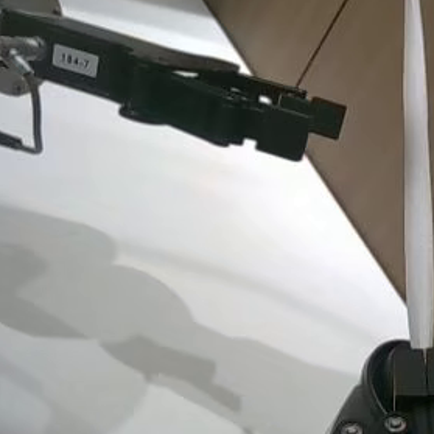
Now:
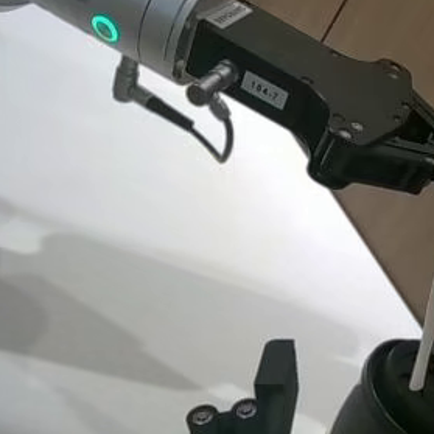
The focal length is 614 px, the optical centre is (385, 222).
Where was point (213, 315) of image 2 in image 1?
[213, 315]
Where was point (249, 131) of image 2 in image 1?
hidden
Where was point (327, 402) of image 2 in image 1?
[327, 402]
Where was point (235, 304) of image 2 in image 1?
[235, 304]
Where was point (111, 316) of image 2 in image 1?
[110, 316]
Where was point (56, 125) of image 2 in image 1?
[56, 125]
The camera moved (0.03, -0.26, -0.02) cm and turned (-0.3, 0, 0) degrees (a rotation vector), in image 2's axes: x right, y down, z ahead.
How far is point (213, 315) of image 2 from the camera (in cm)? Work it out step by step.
In image 1: (213, 315)
Lens distortion: small
Without the rotation = (213, 315) rotated by (0.3, 0, 0) degrees = (213, 312)
Disparity in y = 312 − 315 = -3 px, too small to triangulate
Depth ≈ 48.2 cm
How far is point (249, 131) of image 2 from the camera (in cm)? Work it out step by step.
In image 1: hidden, so can't triangulate
Depth ≈ 70.7 cm
